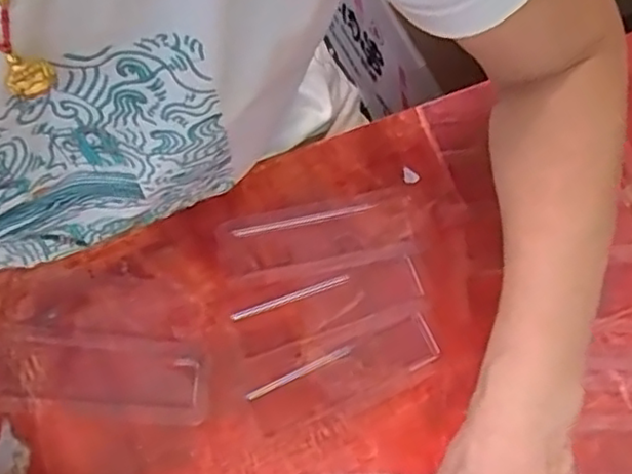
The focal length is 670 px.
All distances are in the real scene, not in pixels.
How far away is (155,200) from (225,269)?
0.081 meters

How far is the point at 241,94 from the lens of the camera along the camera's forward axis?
304mm

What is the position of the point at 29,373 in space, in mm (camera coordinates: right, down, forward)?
(-183, 87, 428)

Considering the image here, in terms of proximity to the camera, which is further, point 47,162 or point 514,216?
point 514,216

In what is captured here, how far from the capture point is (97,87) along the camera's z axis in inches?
11.45

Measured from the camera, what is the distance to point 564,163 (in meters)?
0.355

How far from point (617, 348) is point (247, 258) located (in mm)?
243

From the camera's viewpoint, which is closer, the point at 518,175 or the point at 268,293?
the point at 518,175

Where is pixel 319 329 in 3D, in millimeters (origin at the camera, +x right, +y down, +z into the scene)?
(2, 60, 436)

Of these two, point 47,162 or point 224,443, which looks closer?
point 47,162

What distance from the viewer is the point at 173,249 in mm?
452

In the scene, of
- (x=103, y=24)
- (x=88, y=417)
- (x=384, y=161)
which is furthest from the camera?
(x=384, y=161)

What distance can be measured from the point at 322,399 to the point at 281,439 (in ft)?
0.117

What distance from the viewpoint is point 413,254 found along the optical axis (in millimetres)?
448

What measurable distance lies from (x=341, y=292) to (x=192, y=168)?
0.140 meters

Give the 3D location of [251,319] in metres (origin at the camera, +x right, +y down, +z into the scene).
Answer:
(-0.042, 0.054, 0.436)

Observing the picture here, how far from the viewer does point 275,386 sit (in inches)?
16.89

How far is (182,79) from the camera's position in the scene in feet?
0.945

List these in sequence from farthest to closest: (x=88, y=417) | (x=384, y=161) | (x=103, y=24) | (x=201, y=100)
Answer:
(x=384, y=161) → (x=88, y=417) → (x=201, y=100) → (x=103, y=24)

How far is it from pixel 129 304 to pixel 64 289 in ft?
0.148

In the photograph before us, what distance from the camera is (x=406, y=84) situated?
3.139 feet

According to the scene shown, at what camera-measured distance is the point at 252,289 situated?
44.0 cm
